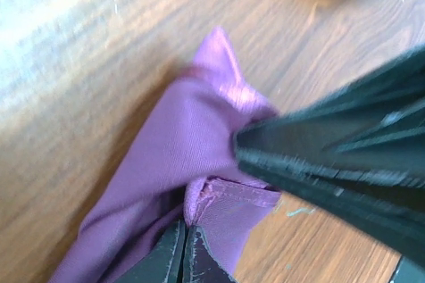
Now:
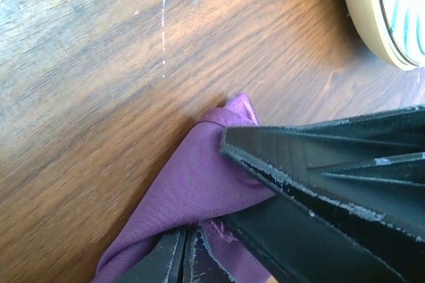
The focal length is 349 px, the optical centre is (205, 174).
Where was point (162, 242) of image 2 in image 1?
on the gripper
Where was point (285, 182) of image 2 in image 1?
moved
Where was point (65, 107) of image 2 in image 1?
[16, 40]
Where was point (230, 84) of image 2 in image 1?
[193, 16]
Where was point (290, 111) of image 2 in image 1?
[270, 45]
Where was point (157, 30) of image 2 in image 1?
out of view
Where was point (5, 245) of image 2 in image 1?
out of view
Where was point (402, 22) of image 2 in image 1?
out of view
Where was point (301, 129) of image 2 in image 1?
moved
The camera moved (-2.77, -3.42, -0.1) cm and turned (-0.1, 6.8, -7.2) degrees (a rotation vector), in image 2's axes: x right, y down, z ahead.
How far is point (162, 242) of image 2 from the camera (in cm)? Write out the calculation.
In image 1: it moves with the camera, so can't triangulate
Depth by eye ≈ 11.8 cm
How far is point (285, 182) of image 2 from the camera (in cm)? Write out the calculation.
In image 1: it moved, so can't triangulate
Depth by eye ≈ 10.9 cm
